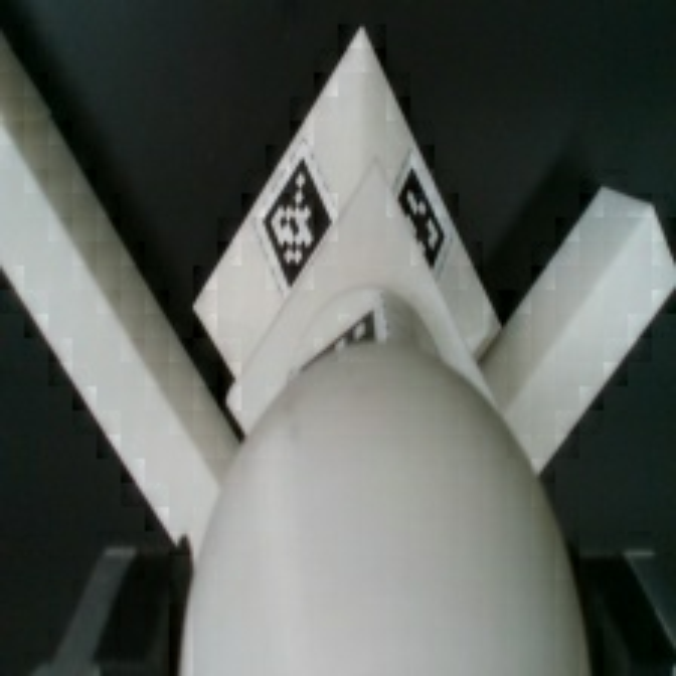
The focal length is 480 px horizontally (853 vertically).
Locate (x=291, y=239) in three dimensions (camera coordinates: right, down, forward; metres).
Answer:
(-0.019, -0.019, 0.175)

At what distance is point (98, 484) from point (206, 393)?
52mm

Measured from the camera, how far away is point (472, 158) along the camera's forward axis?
18.9 cm

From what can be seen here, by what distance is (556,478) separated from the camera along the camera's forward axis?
214 mm

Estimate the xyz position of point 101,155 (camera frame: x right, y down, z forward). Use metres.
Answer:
(-0.091, -0.037, 0.180)

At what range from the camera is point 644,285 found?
167 mm

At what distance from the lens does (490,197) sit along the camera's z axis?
0.630 ft

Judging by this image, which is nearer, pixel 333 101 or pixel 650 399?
pixel 333 101

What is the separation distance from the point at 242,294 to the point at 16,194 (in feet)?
0.242

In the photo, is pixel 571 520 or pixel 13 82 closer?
pixel 13 82

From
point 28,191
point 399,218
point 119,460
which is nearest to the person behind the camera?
point 399,218

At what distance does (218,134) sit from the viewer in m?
0.181

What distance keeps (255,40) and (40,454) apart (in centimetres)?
12.8

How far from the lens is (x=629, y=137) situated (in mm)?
192

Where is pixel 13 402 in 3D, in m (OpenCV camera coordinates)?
(-0.132, 0.016, 0.191)

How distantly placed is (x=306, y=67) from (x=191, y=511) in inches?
4.01

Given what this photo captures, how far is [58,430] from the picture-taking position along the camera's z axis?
0.195 meters

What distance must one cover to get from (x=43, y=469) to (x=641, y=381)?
0.835 feet

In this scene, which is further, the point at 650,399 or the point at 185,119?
the point at 650,399

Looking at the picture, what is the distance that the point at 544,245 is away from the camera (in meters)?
0.197

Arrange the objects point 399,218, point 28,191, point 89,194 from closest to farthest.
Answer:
point 399,218 < point 28,191 < point 89,194

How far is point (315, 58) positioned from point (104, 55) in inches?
3.02

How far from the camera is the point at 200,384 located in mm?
193
